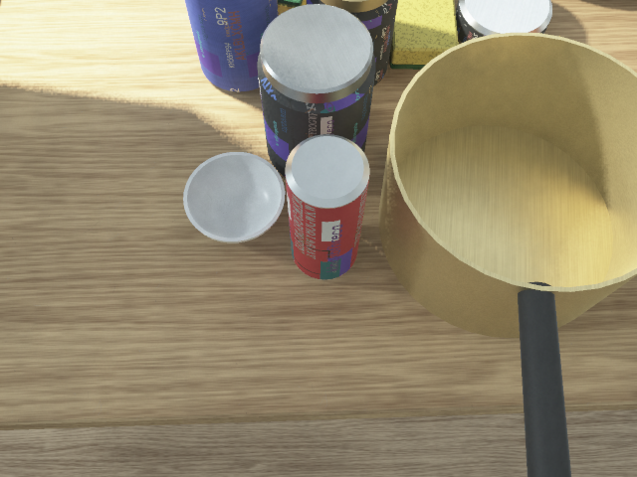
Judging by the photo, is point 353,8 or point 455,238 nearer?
point 353,8

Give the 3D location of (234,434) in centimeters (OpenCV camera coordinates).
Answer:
(-17.1, 39.9, 131.3)

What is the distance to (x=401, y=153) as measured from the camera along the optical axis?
1.750 feet

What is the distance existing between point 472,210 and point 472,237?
0.024 metres

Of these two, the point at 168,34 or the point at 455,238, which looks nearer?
the point at 455,238

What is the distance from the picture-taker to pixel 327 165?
401 mm

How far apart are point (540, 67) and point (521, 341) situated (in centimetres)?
22.9

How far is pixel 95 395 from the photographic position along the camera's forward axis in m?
0.475

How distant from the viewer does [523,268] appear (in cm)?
51.4

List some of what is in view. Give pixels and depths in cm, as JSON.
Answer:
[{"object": "jar", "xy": [315, 79], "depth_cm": 43.2}, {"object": "bowl", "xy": [234, 197], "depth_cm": 53.8}]

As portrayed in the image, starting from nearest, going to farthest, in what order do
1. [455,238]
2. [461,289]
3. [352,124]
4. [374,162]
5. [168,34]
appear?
[461,289] → [352,124] → [455,238] → [374,162] → [168,34]

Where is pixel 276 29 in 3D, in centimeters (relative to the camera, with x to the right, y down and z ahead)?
(-2.9, -14.6, 44.9)

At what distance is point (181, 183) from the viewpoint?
0.548m

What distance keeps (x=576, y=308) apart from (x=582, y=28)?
0.320 meters

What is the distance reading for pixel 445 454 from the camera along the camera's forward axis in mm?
1300

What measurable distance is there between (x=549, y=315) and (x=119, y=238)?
335 millimetres

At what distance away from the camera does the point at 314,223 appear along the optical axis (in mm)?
416

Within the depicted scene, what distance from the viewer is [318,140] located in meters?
0.408
